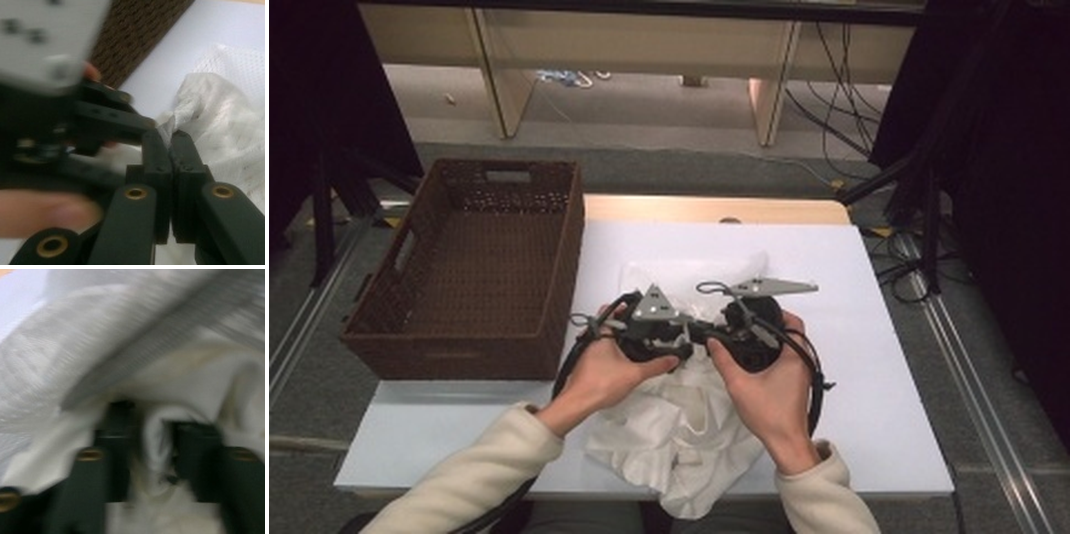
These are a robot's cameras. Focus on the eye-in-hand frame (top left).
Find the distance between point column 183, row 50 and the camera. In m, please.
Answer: 0.37 metres
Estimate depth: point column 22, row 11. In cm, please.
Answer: 6 centimetres
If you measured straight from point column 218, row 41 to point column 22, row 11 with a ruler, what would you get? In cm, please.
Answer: 35 centimetres
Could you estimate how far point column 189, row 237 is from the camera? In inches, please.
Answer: 4 inches
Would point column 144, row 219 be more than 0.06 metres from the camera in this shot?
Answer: yes
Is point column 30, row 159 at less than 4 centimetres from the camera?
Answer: no
